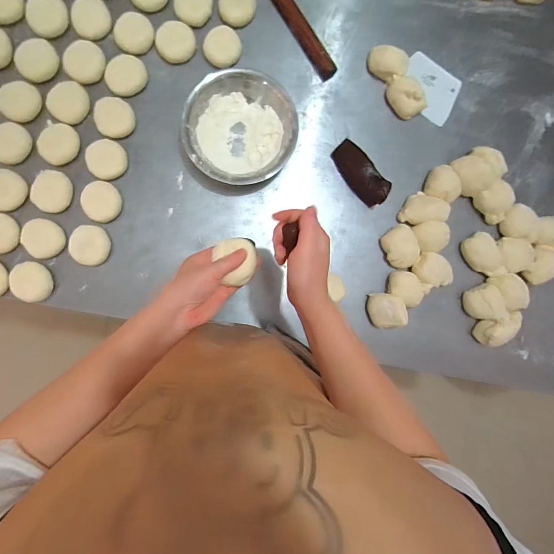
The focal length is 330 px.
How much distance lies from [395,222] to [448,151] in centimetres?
17.8

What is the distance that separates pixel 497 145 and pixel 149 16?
0.694 m

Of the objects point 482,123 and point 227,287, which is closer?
point 227,287

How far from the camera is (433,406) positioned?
5.513 ft

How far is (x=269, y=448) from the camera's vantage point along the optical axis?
8.40 inches

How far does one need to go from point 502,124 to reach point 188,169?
23.86 inches

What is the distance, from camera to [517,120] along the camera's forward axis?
665 mm

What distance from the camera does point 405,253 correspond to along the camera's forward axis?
598 mm

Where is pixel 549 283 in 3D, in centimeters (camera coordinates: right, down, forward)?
(49.7, 0.9, 65.1)

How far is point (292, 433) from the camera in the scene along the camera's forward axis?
22.5cm

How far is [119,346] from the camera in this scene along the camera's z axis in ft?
1.145

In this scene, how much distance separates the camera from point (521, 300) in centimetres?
63.8

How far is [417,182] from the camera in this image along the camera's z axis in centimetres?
63.5

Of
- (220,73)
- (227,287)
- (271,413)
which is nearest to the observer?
(271,413)

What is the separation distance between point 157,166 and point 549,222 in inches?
27.95

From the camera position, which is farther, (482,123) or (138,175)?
(482,123)

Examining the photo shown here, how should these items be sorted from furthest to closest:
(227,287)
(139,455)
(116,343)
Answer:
(227,287)
(116,343)
(139,455)

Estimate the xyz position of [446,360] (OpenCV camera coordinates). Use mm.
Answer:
(308, 152, 641)

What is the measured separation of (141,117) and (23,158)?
0.212 meters

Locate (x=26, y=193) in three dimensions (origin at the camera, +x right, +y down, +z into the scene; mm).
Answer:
(-436, -146, 533)

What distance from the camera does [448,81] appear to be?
0.642 m

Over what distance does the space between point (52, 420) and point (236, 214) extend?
40.4 centimetres

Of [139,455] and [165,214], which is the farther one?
[165,214]
